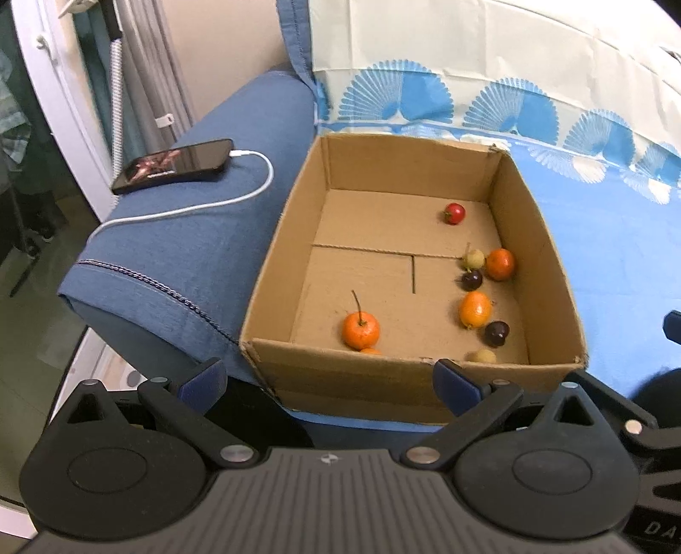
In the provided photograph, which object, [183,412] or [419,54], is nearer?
[183,412]

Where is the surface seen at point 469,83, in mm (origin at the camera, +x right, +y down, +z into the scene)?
(313, -461, 570)

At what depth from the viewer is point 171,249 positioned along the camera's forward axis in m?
0.268

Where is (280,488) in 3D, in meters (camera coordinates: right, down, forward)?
(-0.010, 0.038, 0.050)

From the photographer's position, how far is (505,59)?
510mm

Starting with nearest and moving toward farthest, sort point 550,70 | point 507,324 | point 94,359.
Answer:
point 507,324 < point 550,70 < point 94,359

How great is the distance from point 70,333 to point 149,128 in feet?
2.344

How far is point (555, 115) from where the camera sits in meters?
0.563

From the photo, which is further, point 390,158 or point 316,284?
point 390,158

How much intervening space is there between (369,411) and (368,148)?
1.155 ft

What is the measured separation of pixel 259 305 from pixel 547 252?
0.947 ft

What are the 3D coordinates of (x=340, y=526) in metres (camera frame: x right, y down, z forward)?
(0.001, 0.039, 0.041)

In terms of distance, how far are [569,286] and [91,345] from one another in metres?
1.200

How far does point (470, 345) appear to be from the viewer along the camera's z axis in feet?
1.040

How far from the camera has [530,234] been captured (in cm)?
31.6

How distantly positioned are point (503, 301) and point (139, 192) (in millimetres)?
453

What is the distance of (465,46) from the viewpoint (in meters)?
0.515

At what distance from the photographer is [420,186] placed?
0.465 m

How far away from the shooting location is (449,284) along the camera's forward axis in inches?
14.64

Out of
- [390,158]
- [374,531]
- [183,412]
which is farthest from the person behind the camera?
[390,158]

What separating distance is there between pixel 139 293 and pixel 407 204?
385mm

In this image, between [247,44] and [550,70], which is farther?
[247,44]

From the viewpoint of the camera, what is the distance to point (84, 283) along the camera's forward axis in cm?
23.2
